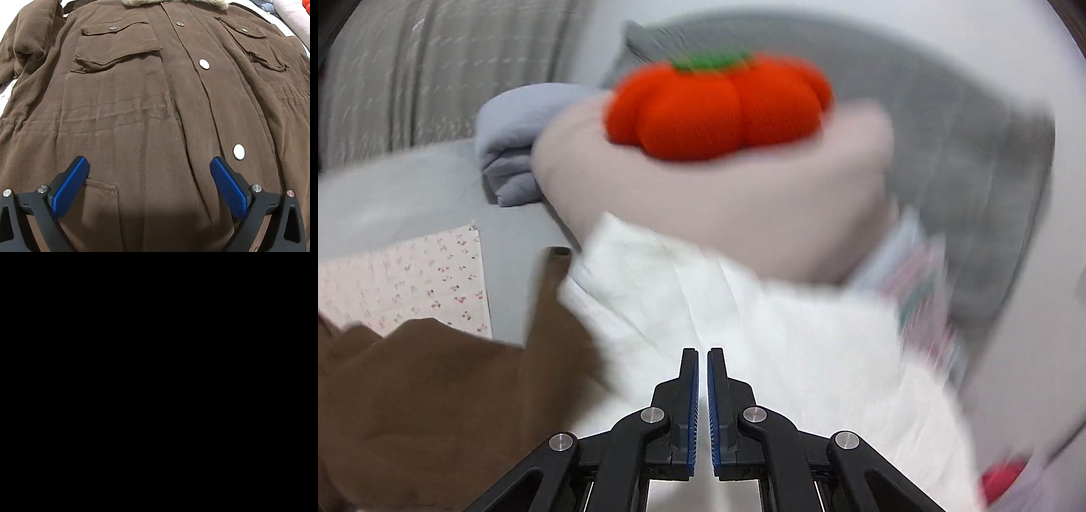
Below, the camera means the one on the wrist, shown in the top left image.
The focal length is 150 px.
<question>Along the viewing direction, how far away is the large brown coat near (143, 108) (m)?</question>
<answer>0.135m</answer>
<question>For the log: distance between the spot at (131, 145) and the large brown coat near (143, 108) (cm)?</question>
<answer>3.6cm</answer>
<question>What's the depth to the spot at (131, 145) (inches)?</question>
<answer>4.8in</answer>
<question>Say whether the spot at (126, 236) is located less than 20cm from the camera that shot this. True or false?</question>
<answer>true</answer>
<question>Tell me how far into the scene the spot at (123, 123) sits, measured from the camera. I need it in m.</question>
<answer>0.129m</answer>
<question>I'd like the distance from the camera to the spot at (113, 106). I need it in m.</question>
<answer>0.136m</answer>
